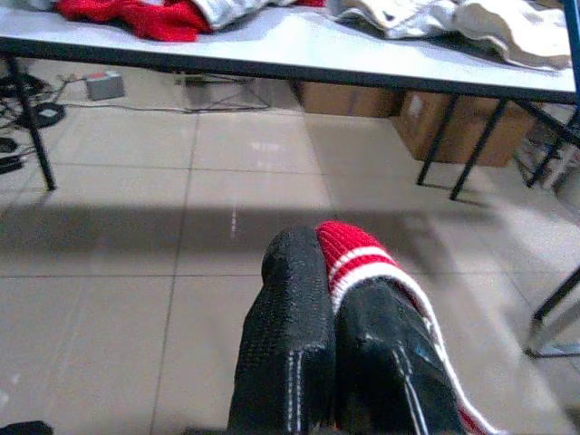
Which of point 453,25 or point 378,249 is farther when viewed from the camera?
point 453,25

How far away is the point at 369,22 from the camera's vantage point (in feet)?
2.087

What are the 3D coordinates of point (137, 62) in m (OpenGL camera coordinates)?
(-0.173, 0.172, -0.408)

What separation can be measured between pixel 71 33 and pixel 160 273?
2.337 feet

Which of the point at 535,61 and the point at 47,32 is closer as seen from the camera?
the point at 47,32

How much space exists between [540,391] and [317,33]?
0.948 metres

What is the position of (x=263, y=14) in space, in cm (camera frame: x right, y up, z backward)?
(-5.1, 34.5, -62.4)

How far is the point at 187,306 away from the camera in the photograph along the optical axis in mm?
952

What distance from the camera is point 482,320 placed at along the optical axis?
1007 mm

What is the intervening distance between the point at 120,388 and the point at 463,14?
97.0 cm

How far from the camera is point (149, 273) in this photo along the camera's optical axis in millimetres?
1015

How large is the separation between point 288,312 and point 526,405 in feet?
3.442

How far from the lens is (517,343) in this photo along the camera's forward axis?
96.5cm

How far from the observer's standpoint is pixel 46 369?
31.76 inches

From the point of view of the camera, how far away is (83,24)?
1.475 feet

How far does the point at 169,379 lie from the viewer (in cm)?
81.6

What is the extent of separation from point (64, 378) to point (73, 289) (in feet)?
0.769

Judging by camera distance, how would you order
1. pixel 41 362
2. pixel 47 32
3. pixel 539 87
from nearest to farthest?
pixel 47 32 < pixel 539 87 < pixel 41 362

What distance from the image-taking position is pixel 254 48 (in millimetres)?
461

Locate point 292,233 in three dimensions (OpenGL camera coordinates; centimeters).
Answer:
(0.0, -0.4, -8.3)

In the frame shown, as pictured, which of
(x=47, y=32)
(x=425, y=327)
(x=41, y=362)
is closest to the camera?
(x=425, y=327)

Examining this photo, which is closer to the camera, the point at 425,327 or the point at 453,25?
the point at 425,327

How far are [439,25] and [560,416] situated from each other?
0.889 m
